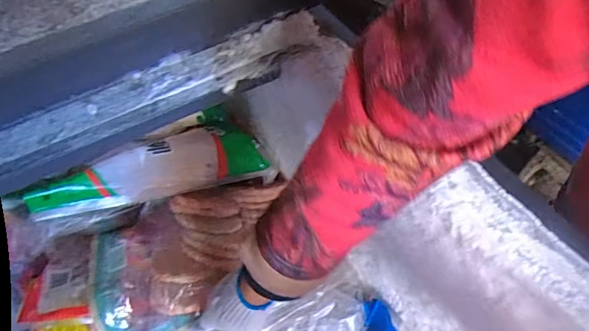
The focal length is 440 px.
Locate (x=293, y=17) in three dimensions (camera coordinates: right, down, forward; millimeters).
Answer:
(-1, -171, 511)

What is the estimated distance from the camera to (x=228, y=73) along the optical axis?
0.48 meters

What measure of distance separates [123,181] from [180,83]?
7.89 inches

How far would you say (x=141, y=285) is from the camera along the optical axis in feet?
2.01

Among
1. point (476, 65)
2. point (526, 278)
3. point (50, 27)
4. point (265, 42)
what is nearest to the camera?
point (476, 65)

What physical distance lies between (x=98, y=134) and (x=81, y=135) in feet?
0.05

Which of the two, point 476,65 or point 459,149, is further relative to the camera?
point 459,149

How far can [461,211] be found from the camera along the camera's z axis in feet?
1.22

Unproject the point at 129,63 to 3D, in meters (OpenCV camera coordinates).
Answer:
(-0.167, -0.103, 0.448)

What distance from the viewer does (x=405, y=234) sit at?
1.429 ft

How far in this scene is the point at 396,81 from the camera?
0.814ft

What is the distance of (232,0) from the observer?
0.46 m

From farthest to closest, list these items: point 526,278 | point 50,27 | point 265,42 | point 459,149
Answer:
point 265,42 → point 50,27 → point 526,278 → point 459,149

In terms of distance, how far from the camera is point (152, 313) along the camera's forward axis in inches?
23.68

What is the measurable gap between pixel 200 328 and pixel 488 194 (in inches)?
15.60

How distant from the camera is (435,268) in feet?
1.37

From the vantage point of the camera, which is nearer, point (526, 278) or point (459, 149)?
point (459, 149)

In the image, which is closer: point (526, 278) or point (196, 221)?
point (526, 278)

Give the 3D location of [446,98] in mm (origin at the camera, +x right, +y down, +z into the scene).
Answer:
(79, -35, 230)

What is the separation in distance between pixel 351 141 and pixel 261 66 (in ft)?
0.73

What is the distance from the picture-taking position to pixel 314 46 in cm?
49.7

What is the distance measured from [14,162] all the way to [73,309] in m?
0.25

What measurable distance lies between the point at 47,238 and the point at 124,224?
0.363 ft
